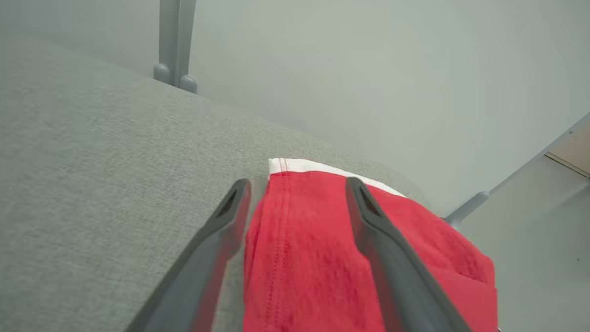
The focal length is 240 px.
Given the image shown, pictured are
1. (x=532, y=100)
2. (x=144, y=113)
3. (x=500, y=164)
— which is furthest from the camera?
(x=500, y=164)

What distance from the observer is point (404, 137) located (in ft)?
2.122

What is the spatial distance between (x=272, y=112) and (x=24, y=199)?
0.529 metres

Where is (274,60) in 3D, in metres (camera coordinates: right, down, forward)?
(-0.047, -0.241, 0.547)

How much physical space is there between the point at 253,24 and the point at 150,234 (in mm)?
486

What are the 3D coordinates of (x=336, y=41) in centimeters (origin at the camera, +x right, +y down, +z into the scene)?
(8.9, -26.4, 51.2)

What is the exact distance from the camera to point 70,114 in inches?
8.09

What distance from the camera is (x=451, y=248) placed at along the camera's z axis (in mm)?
179

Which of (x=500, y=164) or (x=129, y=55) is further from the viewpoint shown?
(x=500, y=164)

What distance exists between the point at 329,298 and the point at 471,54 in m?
0.599

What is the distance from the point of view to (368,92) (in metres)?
0.576

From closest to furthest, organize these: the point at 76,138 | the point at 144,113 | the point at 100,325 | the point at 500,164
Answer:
the point at 100,325 < the point at 76,138 < the point at 144,113 < the point at 500,164

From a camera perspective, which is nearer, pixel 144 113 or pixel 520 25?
pixel 144 113

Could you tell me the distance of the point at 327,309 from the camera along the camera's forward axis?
0.422 ft

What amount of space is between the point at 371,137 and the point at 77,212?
0.623 m

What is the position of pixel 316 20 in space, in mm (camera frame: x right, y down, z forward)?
(44, -297, 490)

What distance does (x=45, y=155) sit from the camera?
169 mm

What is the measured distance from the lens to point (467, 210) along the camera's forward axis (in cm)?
79.5

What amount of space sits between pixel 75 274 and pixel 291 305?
12.5cm

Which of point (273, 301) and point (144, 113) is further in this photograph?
point (144, 113)

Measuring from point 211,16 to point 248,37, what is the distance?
0.285 ft

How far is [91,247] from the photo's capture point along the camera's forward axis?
0.467 feet

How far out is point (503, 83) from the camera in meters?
0.536
